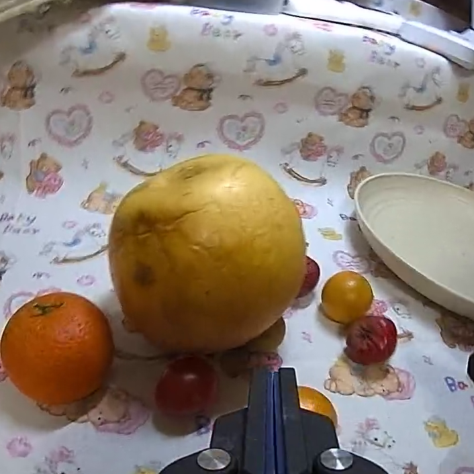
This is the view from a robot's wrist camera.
**Question:** The cherry tomato near 185,388 less wide than 6.1 centimetres?
**Answer:** yes

**Question:** Which of the large yellow pomelo near 206,241 or the small orange fruit near 346,295 is the shorter distance from the camera?
**Answer:** the large yellow pomelo

**Question:** Depth to the cherry tomato near 185,388, please.
**Answer:** about 15.4 centimetres

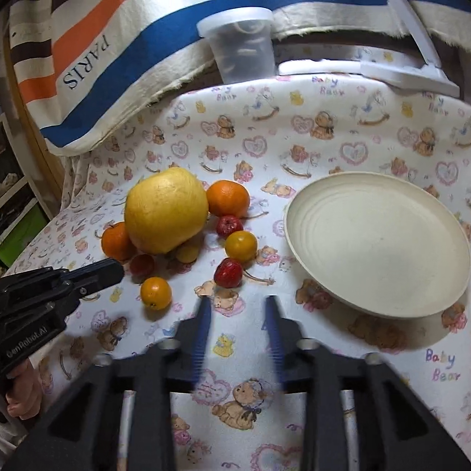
**Question:** The small red fruit near 229,272 less wide than 3.4 centimetres?
**Answer:** yes

**Question:** Which of the orange near 229,198 or the big yellow pomelo near 166,207 is the shorter distance from the camera?
**Answer:** the big yellow pomelo

**Question:** Depth to the small red fruit near 229,272, please.
**Answer:** about 17.3 centimetres

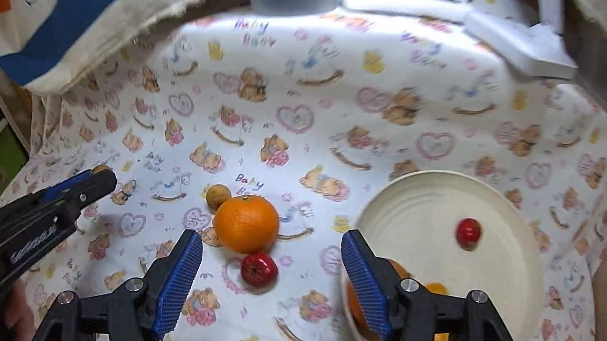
**Question:** The large orange near 245,223 less wide than 10 centimetres?
**Answer:** yes

**Question:** Depth to the small red fruit near 259,270, please.
**Answer:** about 16.9 centimetres

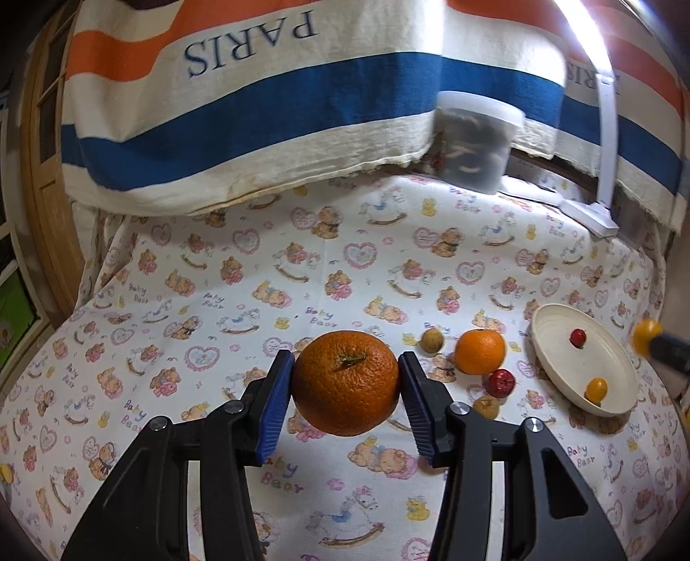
**Question:** The big orange near 346,378 less wide than 2 centimetres?
**Answer:** no

**Question:** Depth to the striped cloth near 195,106, please.
**Answer:** about 16.7 centimetres

